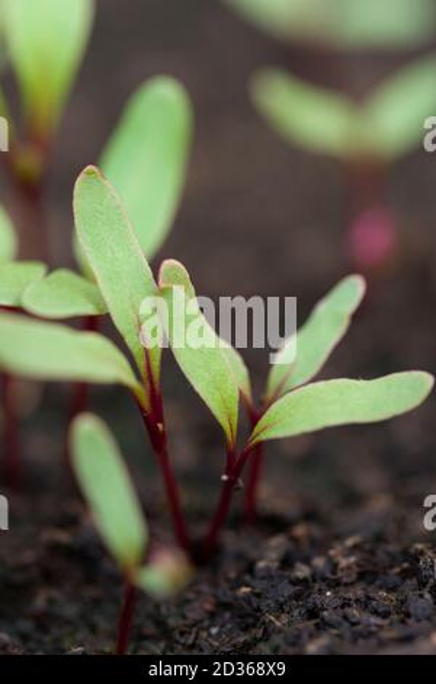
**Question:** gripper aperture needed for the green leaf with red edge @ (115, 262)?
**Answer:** 0.007 m.

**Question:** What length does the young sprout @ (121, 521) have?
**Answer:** 0.029 m.

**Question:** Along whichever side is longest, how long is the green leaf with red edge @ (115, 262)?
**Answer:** 0.032 m.

